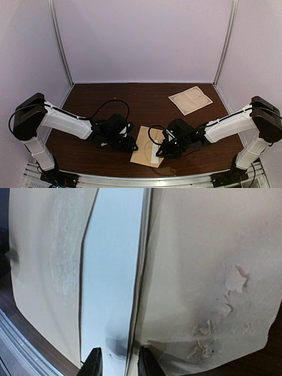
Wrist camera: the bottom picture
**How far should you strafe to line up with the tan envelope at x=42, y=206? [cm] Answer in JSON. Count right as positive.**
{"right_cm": -4.8}

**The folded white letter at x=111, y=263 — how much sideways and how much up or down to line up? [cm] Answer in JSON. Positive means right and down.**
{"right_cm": -0.4, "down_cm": -5.0}

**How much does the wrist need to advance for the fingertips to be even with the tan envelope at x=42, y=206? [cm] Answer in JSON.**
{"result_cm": 5.0}

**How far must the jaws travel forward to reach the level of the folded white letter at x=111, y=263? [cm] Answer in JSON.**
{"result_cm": 1.3}

